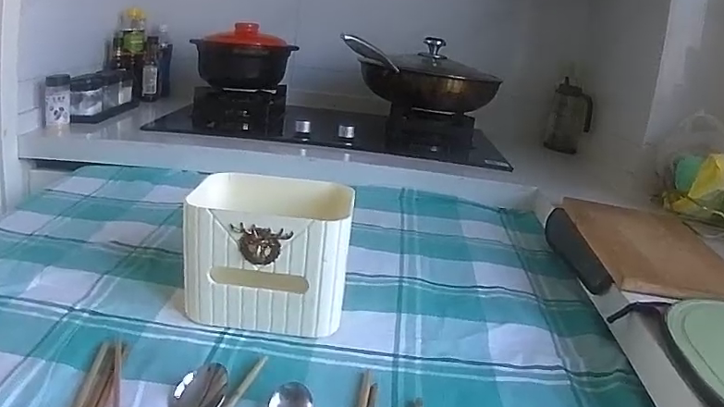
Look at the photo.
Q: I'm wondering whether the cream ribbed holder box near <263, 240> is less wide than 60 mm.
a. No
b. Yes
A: a
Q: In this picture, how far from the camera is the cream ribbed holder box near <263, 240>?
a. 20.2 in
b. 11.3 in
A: a
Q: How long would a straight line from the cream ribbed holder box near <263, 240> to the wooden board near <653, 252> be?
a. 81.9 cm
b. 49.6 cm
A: b
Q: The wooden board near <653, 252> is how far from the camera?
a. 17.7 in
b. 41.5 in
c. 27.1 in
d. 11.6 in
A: c
